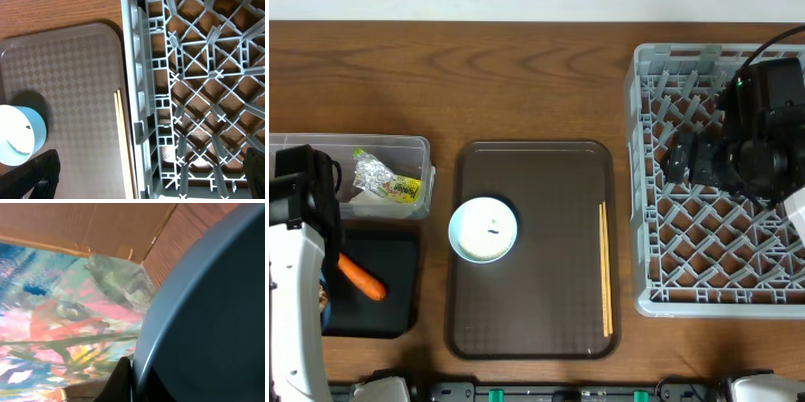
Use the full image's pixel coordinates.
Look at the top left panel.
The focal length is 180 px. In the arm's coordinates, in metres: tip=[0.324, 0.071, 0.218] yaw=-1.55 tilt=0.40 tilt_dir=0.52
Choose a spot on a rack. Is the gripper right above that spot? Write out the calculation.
Rack: at (226, 83)
Where the gripper would land: (178, 110)
Offset right in the picture ≈ 0.077 m
Offset up in the picture ≈ 0.045 m
Picture right, in the arm's axes = (cos(yaw), sin(yaw)) = (cos(-1.55), sin(-1.55)) = (0.021, -1.000)
Picture up, in the arm's axes = (-sin(yaw), cos(yaw)) = (1.000, 0.021)
Move = offset right × picture right + offset up × picture up = 0.077 × (0.021, -1.000) + 0.045 × (1.000, 0.021) = (0.047, -0.076) m
Target = tip + move = (0.324, 0.071) + (0.047, -0.076) = (0.371, -0.005) m
Length of the move = √(0.047² + (-0.076)²) = 0.089 m
Lined up (within 0.02 m)? 0.089 ≥ 0.02, so no
